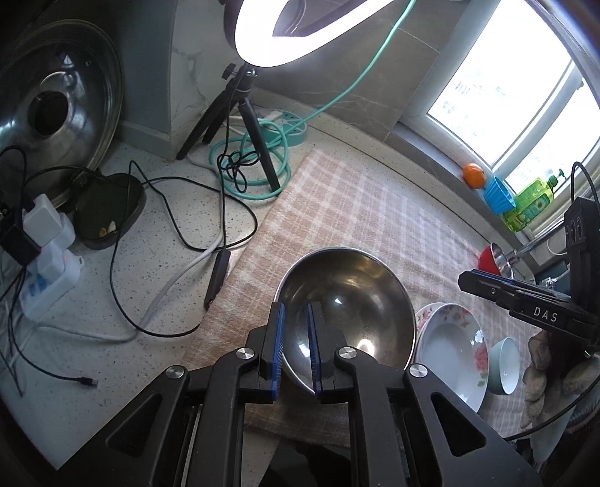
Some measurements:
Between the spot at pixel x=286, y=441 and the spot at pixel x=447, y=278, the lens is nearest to the spot at pixel x=286, y=441.
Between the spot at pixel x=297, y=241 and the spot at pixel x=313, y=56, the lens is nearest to the spot at pixel x=297, y=241.
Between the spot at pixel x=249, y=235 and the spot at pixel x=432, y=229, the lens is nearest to the spot at pixel x=249, y=235.
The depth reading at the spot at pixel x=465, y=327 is 25.6 centimetres.
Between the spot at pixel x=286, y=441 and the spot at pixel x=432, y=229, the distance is 44.1 centimetres.
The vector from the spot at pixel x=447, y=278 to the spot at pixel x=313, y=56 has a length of 53.4 centimetres.
